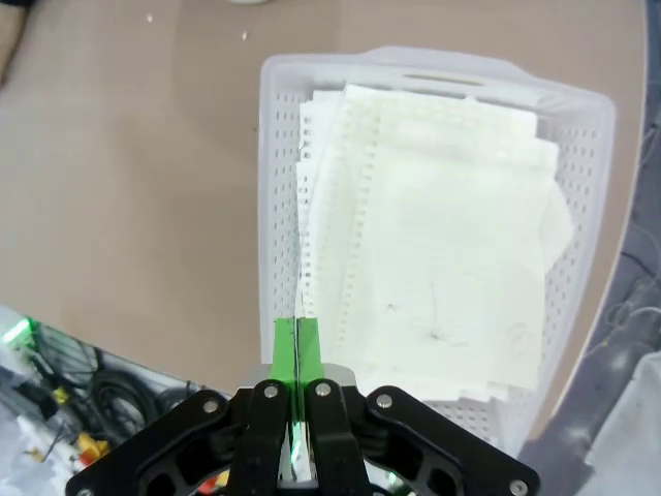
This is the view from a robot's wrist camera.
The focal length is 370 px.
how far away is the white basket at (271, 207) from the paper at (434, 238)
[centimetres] Best guess: 11.9 cm.
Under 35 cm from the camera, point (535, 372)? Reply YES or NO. YES
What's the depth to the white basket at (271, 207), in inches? 9.2 in.
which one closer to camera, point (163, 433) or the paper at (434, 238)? The nearer one is point (163, 433).
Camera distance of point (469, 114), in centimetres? Around 24.2 cm.
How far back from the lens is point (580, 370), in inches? Roughly 47.2 in from the viewpoint.
